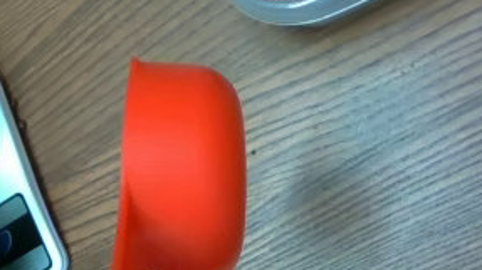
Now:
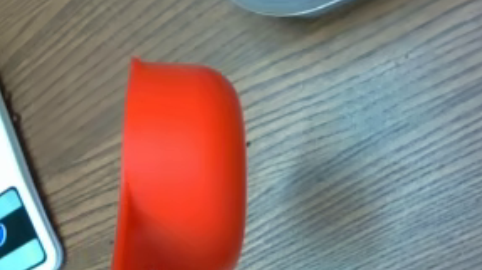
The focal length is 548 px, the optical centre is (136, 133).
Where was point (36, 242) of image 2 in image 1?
[41, 248]
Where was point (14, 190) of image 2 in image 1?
[20, 196]
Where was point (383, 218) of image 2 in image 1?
[389, 227]
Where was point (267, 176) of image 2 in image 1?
[273, 185]
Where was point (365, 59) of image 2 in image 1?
[371, 68]
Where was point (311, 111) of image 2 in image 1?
[317, 119]
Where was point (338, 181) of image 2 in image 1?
[344, 190]
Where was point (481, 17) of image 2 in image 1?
out of view
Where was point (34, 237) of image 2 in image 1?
[40, 243]
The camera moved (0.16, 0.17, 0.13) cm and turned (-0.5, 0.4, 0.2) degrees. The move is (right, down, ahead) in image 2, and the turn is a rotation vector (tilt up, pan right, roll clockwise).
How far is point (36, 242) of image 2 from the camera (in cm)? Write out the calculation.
Same point in image 1: (41, 248)
Lens distortion: small
Corrected for the turn = (41, 248) rotated by (0.5, -0.4, -0.2) degrees = (38, 243)
Parallax in x = 38 − 36 = 2 px, too small to triangulate
Depth by eye ≈ 35.9 cm
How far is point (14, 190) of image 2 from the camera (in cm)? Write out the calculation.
Same point in image 1: (20, 196)
Lens distortion: small
Corrected for the turn = (20, 196) rotated by (0.5, -0.4, -0.2) degrees = (16, 192)
Parallax in x = 16 − 14 = 2 px, too small to triangulate
Depth by eye ≈ 36.8 cm
